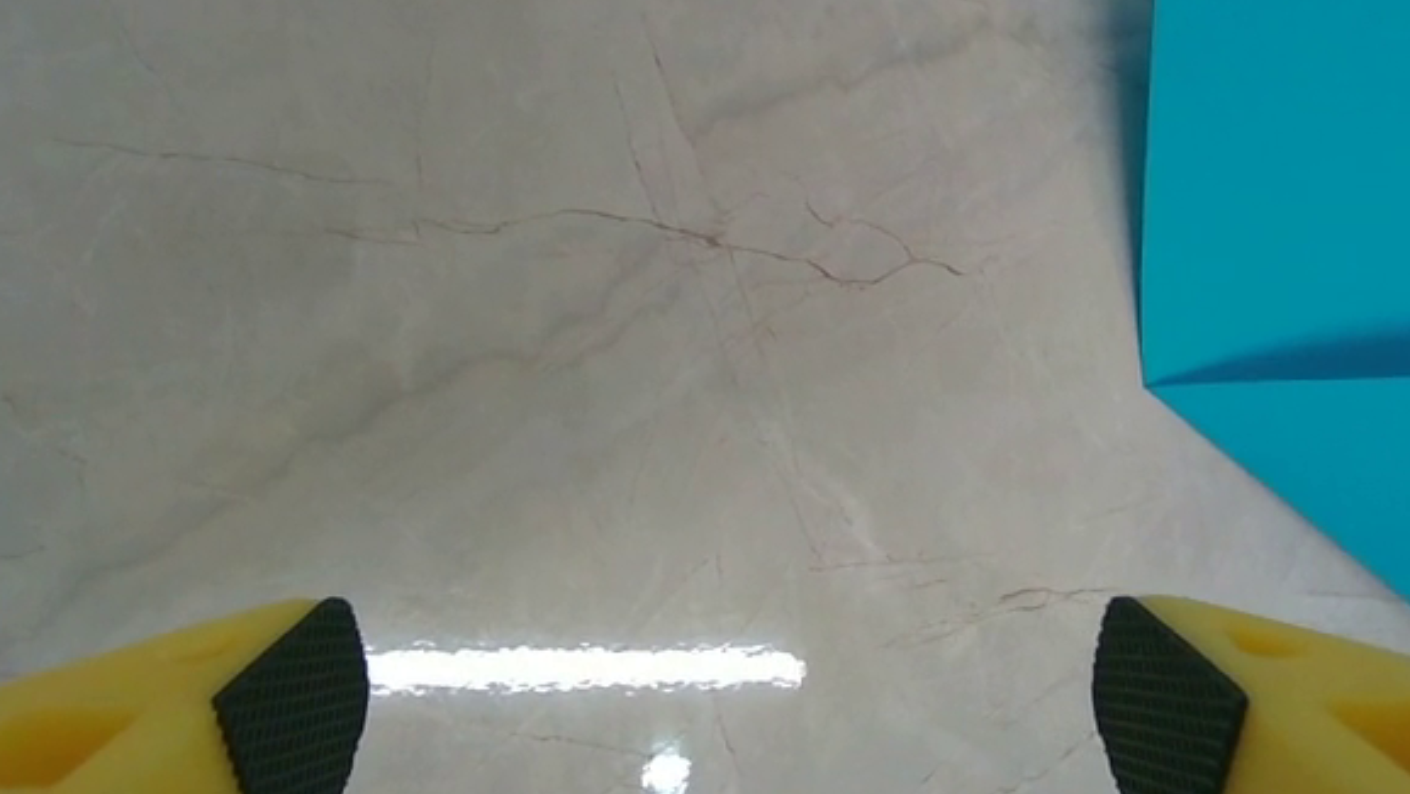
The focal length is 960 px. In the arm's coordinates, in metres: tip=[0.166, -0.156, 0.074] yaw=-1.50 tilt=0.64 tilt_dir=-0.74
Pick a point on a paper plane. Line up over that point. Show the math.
Paper plane: pixel (1330, 256)
Going straight down, the gripper lands at: (536, 505)
Gap right in the picture ≈ 0.161 m
Gap up in the picture ≈ 0.037 m
Picture right, in the arm's axes = (cos(yaw), sin(yaw)) = (cos(-1.50), sin(-1.50)) = (0.071, -0.997)
Picture up, in the arm's axes = (-sin(yaw), cos(yaw)) = (0.997, 0.071)
Move = gap right × picture right + gap up × picture up = 0.161 × (0.071, -0.997) + 0.037 × (0.997, 0.071) = (0.048, -0.158) m
New position = tip + move = (0.166, -0.156) + (0.048, -0.158) = (0.214, -0.314) m
Length of the move = √(0.048² + (-0.158)²) = 0.165 m
Lined up before the move (within 0.02 m)? 0.165 ≥ 0.02, so no
